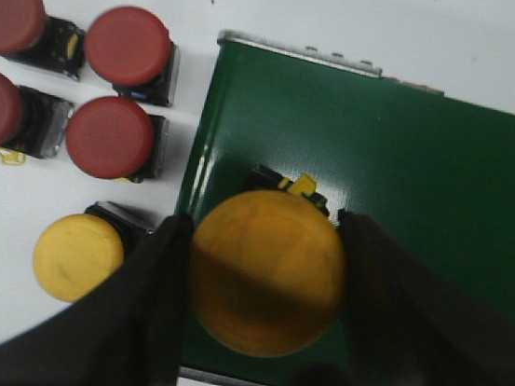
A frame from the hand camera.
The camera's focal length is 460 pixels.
[request] From the camera's view, is the claim 'the red button at x=5, y=12 is not left of the round yellow push button at x=267, y=260' mistaken?
[reply] yes
[request] First claim: the red button at x=5, y=12 is nearer the camera than the round yellow push button at x=267, y=260. Second claim: the round yellow push button at x=267, y=260 is nearer the camera than the red button at x=5, y=12. Which is true, the second claim or the first claim?
[reply] the second claim
[request] Imagine a barrier running down the left edge of the frame. Which would be nearer to it sideways, the red button at x=5, y=12 or the round yellow push button at x=267, y=260?
[reply] the red button
